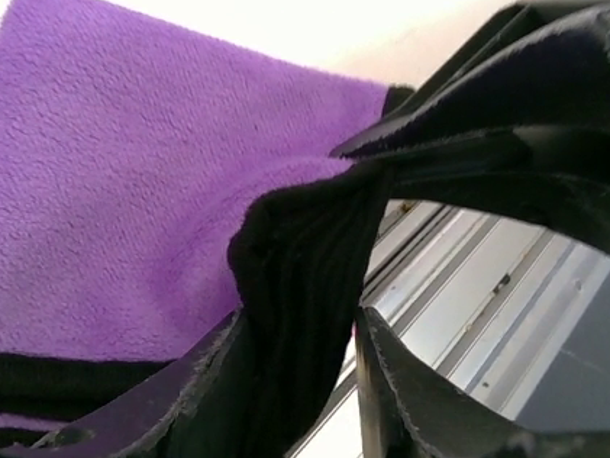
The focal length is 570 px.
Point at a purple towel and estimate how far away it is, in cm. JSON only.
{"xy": [110, 215], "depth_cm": 17.5}
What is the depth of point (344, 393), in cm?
22.5
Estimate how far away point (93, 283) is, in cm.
16.9
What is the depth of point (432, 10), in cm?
30.3
